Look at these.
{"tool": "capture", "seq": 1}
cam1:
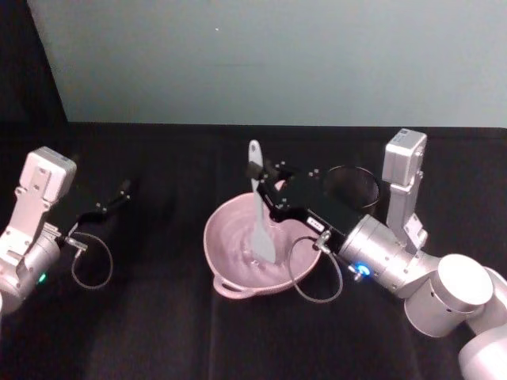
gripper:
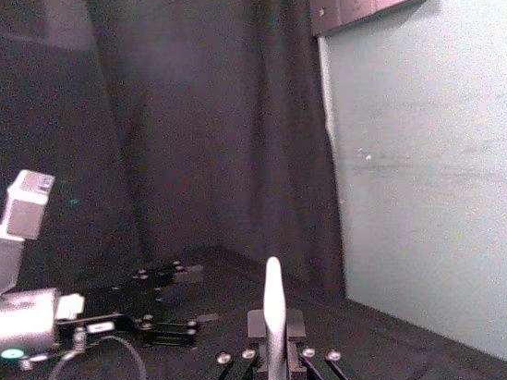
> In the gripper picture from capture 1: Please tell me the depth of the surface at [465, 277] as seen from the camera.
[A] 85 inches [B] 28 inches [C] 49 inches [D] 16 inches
B
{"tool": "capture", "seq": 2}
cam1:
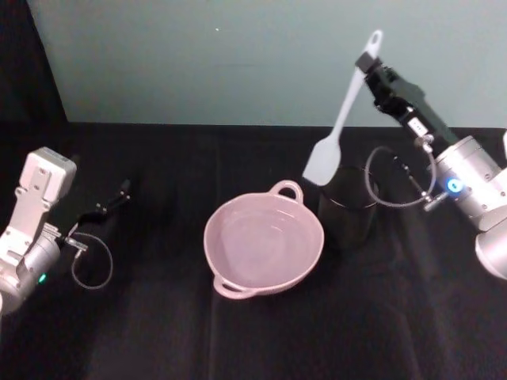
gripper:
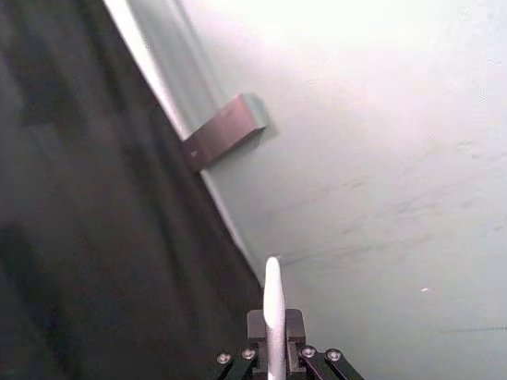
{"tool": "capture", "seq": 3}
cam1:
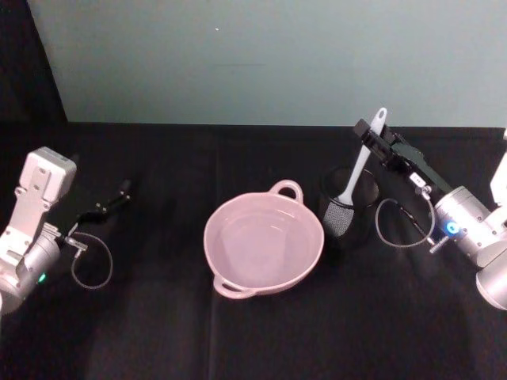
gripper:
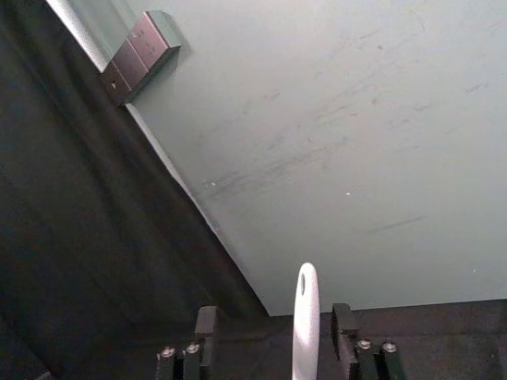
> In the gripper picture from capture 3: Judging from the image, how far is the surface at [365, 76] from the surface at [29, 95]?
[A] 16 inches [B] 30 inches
B
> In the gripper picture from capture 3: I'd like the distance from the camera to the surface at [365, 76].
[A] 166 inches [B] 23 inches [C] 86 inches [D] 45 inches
B
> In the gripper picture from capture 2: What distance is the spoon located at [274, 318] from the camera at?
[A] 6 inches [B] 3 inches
A
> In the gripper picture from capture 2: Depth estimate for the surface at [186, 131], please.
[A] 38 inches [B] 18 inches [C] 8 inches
A
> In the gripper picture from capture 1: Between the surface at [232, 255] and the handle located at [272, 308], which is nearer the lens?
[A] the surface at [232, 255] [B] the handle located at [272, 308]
B
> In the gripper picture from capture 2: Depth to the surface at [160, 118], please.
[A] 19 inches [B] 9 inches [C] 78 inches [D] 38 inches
D
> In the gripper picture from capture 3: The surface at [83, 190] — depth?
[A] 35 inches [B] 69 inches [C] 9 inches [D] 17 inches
A
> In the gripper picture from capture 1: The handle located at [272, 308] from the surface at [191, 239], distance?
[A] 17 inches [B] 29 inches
B
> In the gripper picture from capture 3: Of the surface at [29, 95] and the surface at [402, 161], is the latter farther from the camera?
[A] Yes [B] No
B
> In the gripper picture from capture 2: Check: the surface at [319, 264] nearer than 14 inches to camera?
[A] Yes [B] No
B
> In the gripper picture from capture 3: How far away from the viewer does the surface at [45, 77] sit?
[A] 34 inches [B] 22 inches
A
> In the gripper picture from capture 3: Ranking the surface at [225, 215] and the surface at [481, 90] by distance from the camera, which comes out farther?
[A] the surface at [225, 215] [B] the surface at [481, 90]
A
